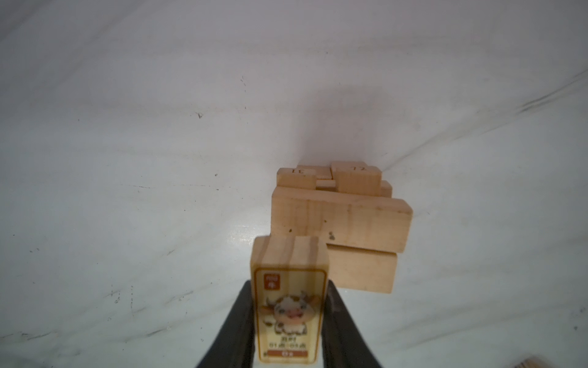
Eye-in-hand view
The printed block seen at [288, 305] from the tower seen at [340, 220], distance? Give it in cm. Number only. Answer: 4.9
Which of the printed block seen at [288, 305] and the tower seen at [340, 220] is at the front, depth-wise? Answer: printed block
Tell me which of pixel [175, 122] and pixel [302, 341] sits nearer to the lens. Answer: pixel [302, 341]
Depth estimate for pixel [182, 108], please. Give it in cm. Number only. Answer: 18.6
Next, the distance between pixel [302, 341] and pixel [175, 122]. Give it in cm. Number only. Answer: 18.7
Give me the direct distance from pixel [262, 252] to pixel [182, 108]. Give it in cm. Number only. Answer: 16.1
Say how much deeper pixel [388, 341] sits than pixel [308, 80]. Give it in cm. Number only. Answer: 5.4
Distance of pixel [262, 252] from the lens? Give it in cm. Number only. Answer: 7.8
